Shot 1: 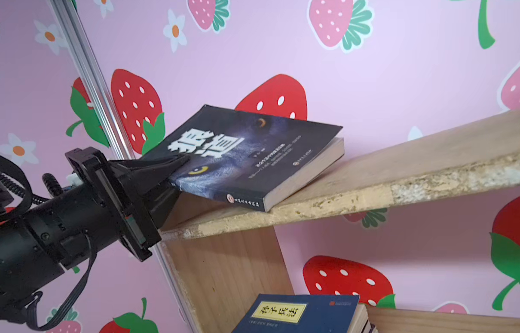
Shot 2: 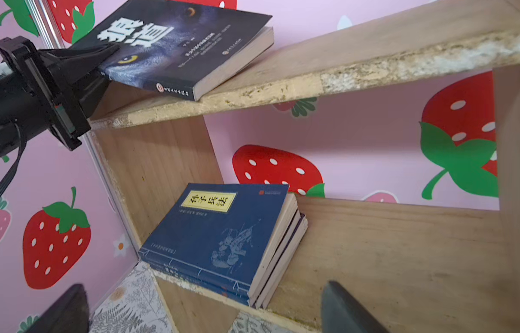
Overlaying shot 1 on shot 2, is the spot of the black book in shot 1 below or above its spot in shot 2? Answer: below
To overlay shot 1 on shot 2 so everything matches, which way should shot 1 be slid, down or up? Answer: up
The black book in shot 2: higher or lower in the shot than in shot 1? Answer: higher
